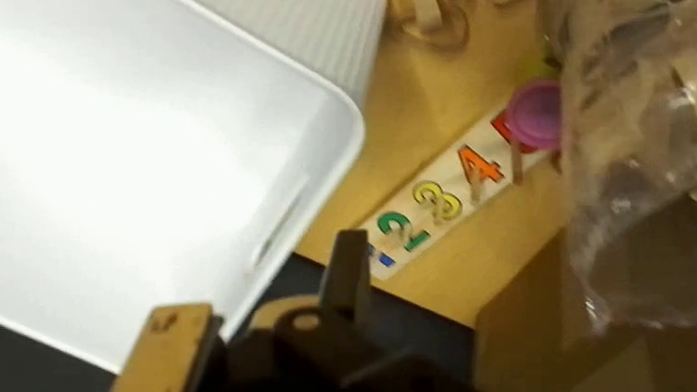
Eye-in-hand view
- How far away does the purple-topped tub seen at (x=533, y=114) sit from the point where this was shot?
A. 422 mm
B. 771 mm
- A.
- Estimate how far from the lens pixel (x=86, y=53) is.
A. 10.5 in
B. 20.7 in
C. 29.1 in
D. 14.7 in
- B.
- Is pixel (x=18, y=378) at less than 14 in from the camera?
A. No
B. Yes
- A.
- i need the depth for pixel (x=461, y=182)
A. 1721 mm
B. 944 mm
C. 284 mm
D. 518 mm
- D.
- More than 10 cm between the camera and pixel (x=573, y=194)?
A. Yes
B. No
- A.
